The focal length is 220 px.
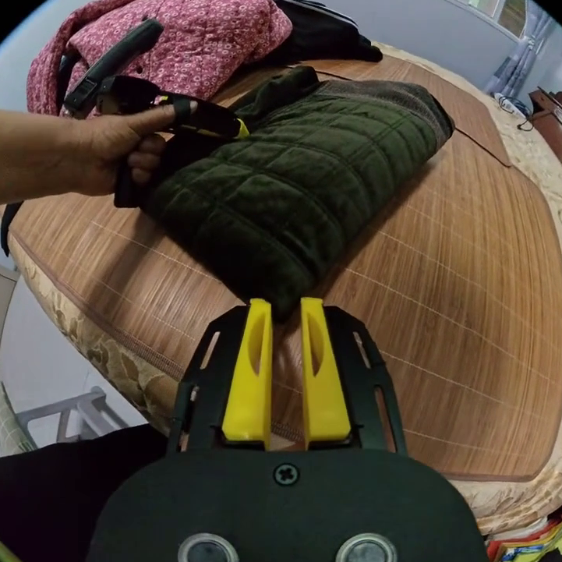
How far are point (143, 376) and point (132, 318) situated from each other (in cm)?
7.3

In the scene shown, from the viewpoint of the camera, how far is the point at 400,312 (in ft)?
0.753

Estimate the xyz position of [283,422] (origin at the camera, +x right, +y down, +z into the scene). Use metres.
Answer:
(0.001, 0.143, 0.191)

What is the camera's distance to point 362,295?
0.237 metres

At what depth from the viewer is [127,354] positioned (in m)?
0.220

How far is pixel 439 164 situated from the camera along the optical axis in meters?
0.322

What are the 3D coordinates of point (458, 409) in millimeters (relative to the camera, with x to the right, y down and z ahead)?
(224, 154, 183)

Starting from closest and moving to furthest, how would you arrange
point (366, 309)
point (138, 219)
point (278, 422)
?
1. point (278, 422)
2. point (366, 309)
3. point (138, 219)

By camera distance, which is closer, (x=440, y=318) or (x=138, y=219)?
(x=440, y=318)

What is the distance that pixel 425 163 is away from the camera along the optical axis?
0.318m

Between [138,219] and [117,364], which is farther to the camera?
[138,219]

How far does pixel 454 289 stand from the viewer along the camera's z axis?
237 mm

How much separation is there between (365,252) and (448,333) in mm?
150

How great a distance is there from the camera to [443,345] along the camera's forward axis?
0.700 ft

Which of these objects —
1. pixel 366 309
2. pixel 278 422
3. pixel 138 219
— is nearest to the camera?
pixel 278 422

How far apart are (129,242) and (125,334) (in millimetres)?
131

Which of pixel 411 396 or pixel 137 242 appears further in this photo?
pixel 137 242

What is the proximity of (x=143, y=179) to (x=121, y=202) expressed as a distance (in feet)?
0.131

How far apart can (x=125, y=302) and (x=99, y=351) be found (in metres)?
0.080

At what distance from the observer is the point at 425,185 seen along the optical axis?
0.298 metres

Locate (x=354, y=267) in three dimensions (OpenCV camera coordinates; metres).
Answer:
(0.086, -0.017, 0.249)

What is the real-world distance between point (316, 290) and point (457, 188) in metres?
0.344

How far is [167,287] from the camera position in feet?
0.809
